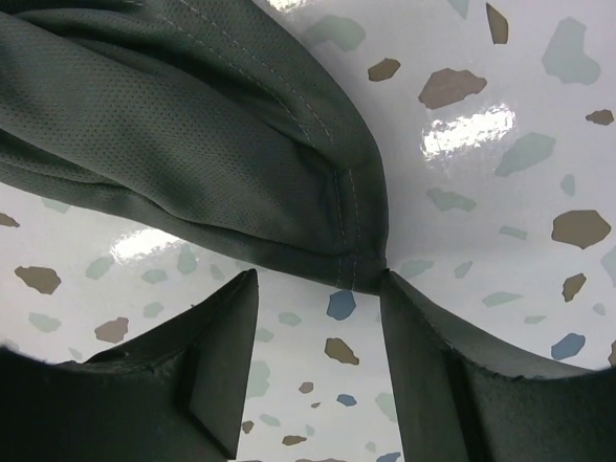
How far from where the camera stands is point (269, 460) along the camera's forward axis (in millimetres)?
225

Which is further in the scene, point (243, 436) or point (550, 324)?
point (243, 436)

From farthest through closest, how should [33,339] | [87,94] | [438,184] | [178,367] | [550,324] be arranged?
1. [33,339]
2. [550,324]
3. [438,184]
4. [87,94]
5. [178,367]

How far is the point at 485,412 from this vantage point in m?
0.054

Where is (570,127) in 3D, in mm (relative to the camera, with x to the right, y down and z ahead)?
(88, -35, 133)

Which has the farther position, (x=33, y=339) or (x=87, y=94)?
(x=33, y=339)

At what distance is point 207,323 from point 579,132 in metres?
0.132

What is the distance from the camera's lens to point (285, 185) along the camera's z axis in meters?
0.136

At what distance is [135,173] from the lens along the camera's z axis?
0.129m

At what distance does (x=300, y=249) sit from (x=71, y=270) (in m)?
0.103

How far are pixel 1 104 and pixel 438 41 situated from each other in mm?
130

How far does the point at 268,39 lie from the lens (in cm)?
12.3

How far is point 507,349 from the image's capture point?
0.078m

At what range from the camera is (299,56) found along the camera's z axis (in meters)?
0.126

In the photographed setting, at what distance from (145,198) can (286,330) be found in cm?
8.1

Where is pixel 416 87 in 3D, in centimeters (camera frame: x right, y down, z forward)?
(3.5, -4.7, 13.3)

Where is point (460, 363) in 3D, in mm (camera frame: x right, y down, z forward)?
(25, 22, 67)

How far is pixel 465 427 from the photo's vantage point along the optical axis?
0.062 m

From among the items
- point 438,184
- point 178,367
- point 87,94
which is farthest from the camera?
point 438,184

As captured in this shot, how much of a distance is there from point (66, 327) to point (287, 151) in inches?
5.55

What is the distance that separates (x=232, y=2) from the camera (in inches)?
4.71

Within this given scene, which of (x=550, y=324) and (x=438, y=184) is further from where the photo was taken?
(x=550, y=324)

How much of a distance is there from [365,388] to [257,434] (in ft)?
0.218
